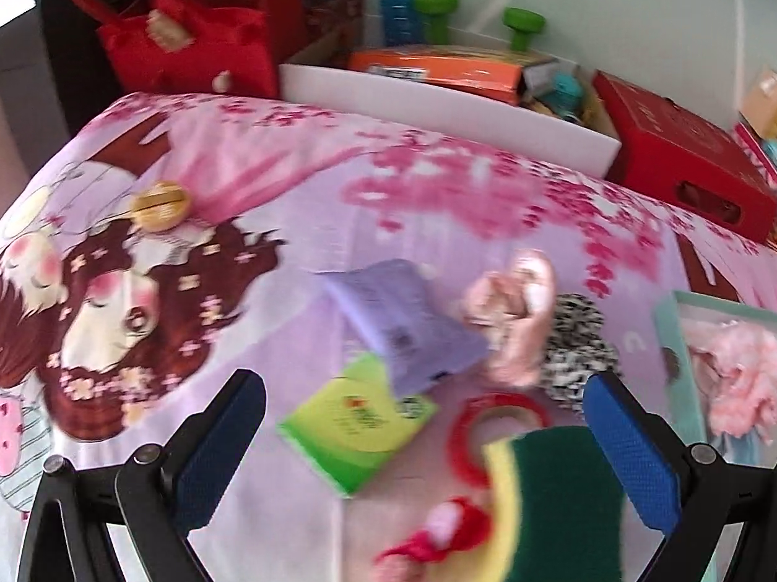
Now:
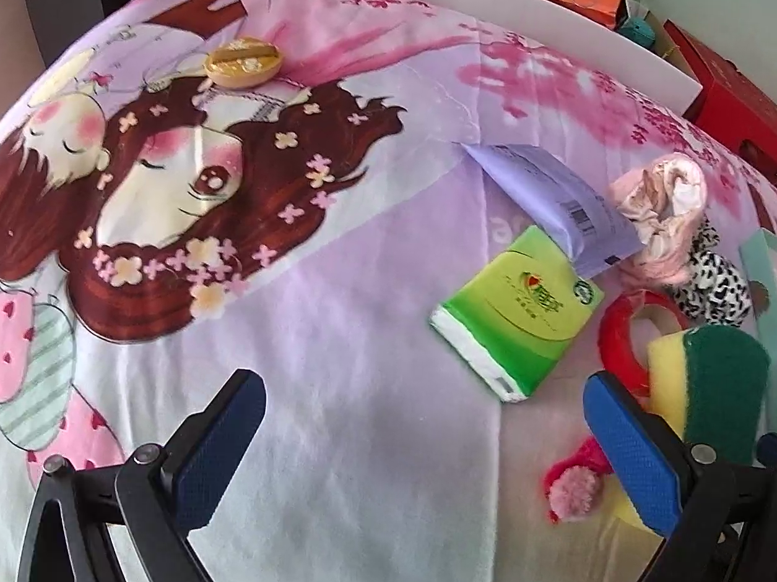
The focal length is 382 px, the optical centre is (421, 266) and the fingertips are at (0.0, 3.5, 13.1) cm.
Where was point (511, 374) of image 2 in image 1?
[335, 480]
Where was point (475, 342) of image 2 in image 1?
[305, 455]
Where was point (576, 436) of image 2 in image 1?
[411, 527]
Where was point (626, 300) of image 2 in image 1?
[470, 406]
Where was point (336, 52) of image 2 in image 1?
[239, 185]
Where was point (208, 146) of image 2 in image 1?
[134, 289]
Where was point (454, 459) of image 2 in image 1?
[302, 540]
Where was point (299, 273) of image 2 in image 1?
[192, 396]
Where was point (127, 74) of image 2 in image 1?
[76, 216]
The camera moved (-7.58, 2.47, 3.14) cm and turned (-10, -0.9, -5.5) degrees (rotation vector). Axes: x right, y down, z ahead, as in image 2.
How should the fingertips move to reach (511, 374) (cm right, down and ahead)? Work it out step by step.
In image 1: (335, 480)
Lens distortion: too large to triangulate
Estimated depth ≈ 12.8 cm
Right of the camera ≈ 3.1 cm
Down from the camera ≈ 3.8 cm
From the fingertips = (right, down, depth) − fingertips = (3.1, 3.8, 12.8) − (0.0, 3.5, 13.1) = (3.1, 0.3, -0.3) cm
Would the fingertips close on that exact spot? maybe
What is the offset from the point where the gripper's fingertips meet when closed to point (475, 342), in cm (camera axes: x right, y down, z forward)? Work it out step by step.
In image 1: (305, 455)
Lens distortion: too large to triangulate
Estimated depth ≈ 13.2 cm
Right of the camera = (x − centre x) × depth / focal length = (475 − 421) × 13.2 / 382 = 1.9 cm
Down from the camera = (y − centre y) × depth / focal length = (342 − 266) × 13.2 / 382 = 2.6 cm
From the fingertips = (right, down, depth) − fingertips = (1.9, 2.6, 13.2) − (0.0, 3.5, 13.1) = (1.9, -0.9, 0.1) cm
Would the fingertips close on that exact spot? yes
